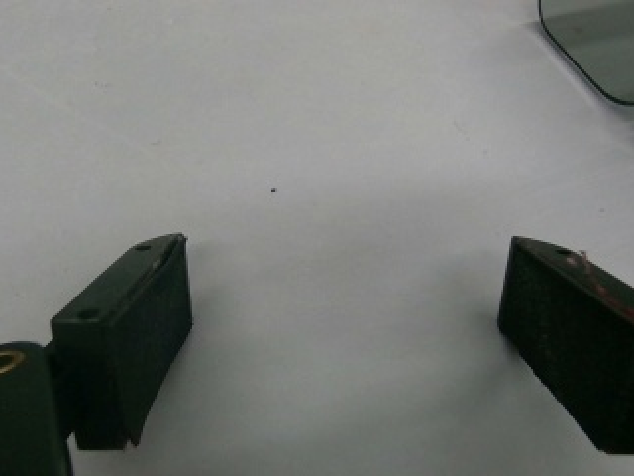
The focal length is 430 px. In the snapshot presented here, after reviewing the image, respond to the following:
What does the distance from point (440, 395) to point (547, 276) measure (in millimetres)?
36

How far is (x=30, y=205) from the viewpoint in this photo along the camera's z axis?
0.117 metres

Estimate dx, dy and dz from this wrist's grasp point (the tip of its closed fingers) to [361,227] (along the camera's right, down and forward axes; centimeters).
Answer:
(0.5, -1.1, 0.3)

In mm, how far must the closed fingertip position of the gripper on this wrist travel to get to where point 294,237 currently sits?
15

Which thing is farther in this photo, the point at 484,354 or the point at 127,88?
the point at 127,88

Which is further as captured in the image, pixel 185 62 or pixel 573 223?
pixel 185 62

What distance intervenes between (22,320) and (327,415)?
0.076 m

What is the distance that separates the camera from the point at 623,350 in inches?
2.50

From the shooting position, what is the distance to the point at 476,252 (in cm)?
11.4

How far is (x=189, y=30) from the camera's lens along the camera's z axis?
0.505ft

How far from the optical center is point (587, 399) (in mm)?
70

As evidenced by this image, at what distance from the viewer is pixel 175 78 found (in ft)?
0.466

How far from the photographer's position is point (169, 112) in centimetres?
13.5

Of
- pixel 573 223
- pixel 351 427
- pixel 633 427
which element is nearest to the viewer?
pixel 633 427

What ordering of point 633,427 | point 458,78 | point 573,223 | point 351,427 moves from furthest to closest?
point 458,78
point 573,223
point 351,427
point 633,427

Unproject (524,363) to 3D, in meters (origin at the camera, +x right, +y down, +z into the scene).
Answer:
(0.048, 0.029, 0.100)

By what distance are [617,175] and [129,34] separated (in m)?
0.167

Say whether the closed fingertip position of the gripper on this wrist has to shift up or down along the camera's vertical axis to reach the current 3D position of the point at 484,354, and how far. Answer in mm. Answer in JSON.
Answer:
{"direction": "down", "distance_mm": 19}

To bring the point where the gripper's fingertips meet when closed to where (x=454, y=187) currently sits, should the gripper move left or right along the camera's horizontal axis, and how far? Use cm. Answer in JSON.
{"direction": "right", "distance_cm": 3.3}

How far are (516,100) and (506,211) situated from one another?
0.045m

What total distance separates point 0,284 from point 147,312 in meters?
0.062

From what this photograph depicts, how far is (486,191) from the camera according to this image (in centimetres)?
12.4

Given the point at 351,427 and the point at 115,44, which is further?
the point at 115,44

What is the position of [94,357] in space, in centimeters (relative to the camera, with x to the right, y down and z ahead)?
(-3.2, 1.7, 6.0)

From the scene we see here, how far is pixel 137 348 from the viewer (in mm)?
68

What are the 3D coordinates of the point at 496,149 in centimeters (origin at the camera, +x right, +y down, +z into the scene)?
(5.4, -2.7, 13.1)
